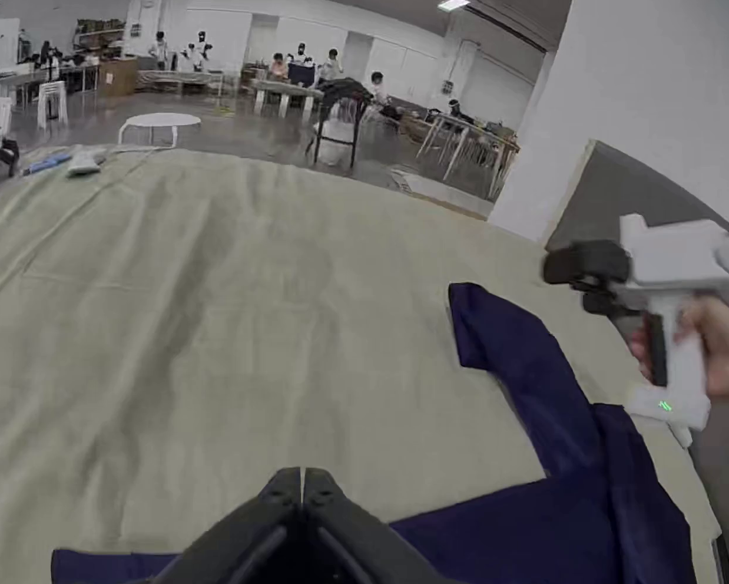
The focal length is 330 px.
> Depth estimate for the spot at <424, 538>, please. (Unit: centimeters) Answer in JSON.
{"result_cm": 18.1}
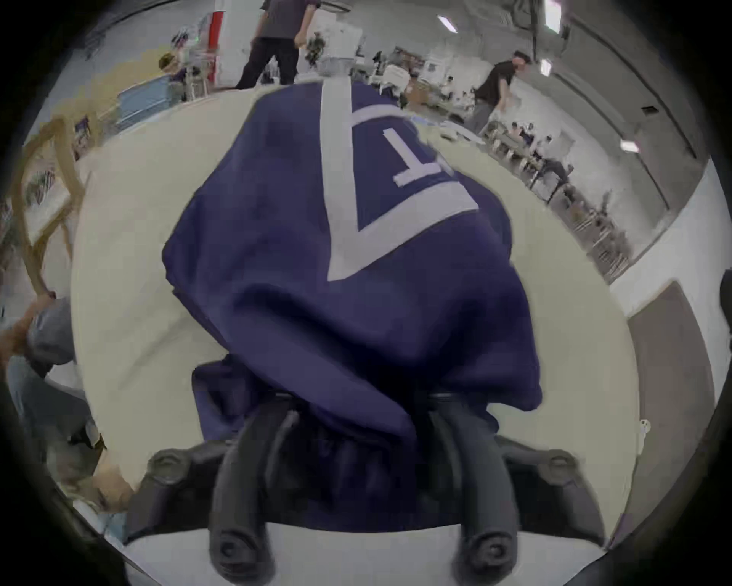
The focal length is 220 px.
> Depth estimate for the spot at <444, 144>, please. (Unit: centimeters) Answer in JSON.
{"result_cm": 57.6}
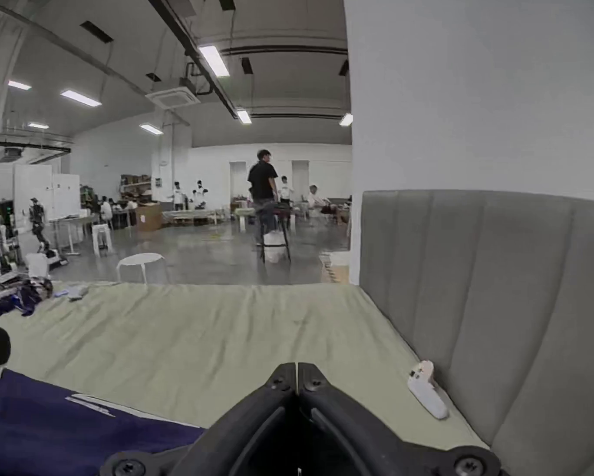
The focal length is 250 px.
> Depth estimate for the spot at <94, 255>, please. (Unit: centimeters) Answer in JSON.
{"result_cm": 350.2}
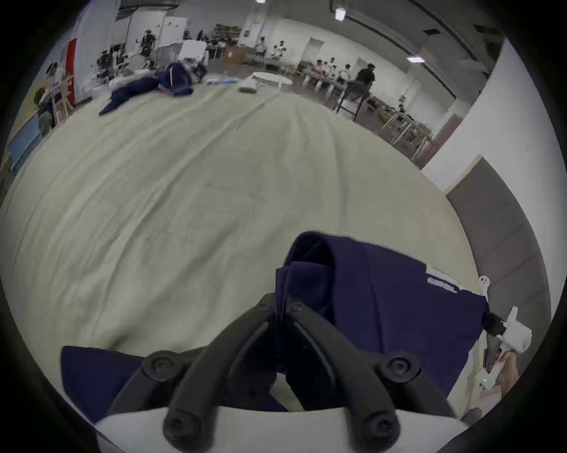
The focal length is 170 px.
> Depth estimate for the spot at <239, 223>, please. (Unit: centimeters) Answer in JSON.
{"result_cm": 15.8}
